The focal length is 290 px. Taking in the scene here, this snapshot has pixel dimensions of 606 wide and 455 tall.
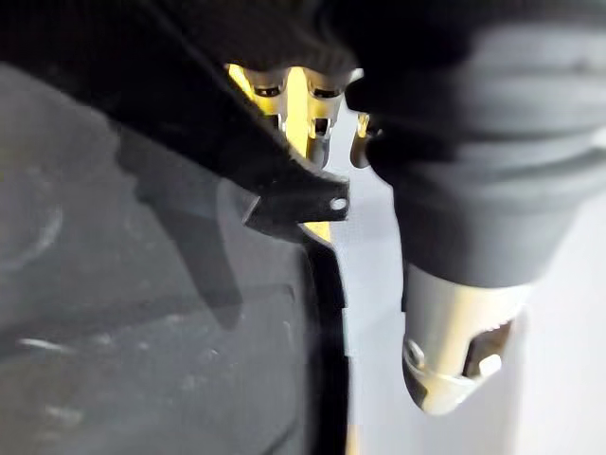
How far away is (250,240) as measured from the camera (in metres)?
0.112

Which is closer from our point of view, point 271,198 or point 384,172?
point 384,172

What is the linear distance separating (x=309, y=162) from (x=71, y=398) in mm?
92

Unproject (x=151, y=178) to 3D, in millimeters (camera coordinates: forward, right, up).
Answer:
(61, -34, 12)

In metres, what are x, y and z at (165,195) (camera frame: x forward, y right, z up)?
(0.064, -0.032, 0.009)

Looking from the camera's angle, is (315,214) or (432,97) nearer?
(432,97)

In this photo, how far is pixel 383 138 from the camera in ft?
0.215

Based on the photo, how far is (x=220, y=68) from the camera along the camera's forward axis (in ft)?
0.229

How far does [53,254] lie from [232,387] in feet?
0.180

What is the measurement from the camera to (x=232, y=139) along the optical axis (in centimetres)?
7.2

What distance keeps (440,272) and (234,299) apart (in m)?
0.056

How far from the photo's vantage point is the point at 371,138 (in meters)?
0.078

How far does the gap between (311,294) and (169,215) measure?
0.398 feet

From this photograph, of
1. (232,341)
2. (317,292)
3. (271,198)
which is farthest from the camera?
(317,292)

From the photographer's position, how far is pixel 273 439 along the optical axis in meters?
0.145

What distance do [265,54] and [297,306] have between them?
0.126 metres

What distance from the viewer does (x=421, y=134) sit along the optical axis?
0.055 metres

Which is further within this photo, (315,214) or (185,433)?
(315,214)

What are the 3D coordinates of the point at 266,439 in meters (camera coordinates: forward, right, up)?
(0.137, -0.021, -0.097)

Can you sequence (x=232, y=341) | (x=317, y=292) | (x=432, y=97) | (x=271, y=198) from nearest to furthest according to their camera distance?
(x=432, y=97), (x=232, y=341), (x=271, y=198), (x=317, y=292)

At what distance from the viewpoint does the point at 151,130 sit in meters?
0.063

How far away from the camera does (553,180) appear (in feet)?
0.164

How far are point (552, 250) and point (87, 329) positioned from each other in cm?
9.0
